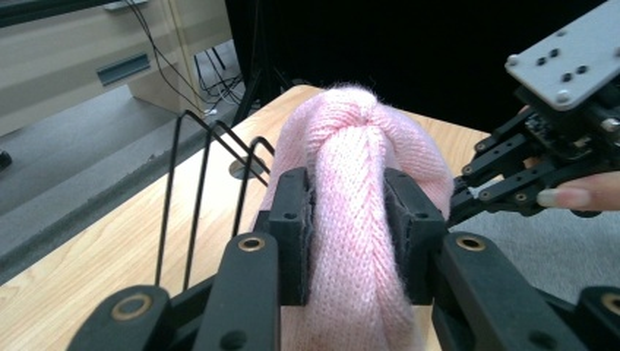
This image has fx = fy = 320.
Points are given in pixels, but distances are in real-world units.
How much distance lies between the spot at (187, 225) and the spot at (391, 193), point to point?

About 31.3 cm.

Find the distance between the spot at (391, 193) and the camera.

About 9.0 cm.

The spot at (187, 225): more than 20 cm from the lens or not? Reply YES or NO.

YES.

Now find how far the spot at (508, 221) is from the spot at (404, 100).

About 100.8 cm.

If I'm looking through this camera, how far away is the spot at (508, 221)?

About 34.0 cm.

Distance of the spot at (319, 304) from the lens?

About 7.7 cm.

